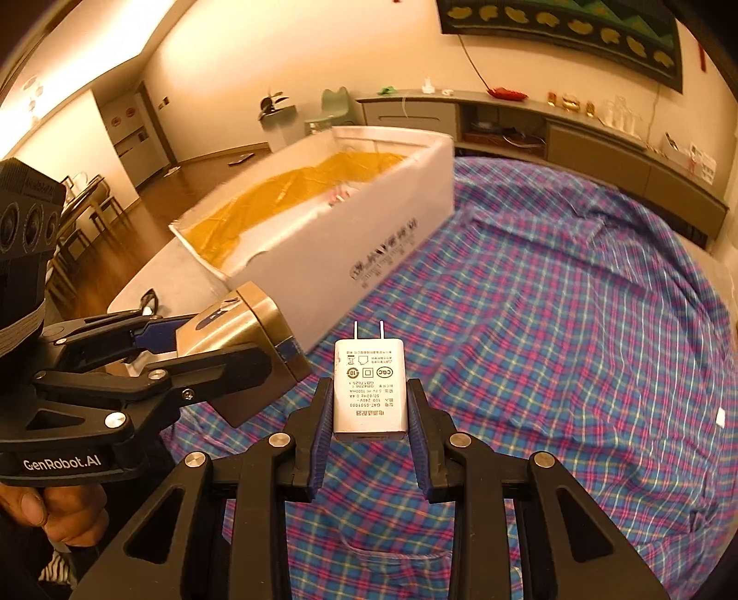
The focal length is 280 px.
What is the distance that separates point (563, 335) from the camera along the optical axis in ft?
0.751

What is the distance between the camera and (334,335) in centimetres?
28.3

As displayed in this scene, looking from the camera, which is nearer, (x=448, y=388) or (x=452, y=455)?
(x=452, y=455)

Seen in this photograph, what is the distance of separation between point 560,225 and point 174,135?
542.2 centimetres

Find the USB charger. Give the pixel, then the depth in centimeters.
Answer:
(370, 390), 11.1 centimeters

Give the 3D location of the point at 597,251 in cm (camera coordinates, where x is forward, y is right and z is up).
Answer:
(27.6, 29.8, 8.1)

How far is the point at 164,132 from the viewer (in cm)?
329.5

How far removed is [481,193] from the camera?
369 millimetres

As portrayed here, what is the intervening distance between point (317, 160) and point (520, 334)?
39.5 cm

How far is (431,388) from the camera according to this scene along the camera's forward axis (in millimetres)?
226

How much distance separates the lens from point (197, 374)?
90 millimetres

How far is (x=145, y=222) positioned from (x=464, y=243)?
3.279 meters

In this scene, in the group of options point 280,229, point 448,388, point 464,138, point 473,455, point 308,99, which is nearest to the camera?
point 473,455

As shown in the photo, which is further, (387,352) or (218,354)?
(387,352)

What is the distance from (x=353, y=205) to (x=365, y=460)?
203mm

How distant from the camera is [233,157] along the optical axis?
276.5 centimetres

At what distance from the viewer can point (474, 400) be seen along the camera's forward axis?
0.216 m

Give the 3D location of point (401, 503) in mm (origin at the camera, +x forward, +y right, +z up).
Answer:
(163, 22, -130)
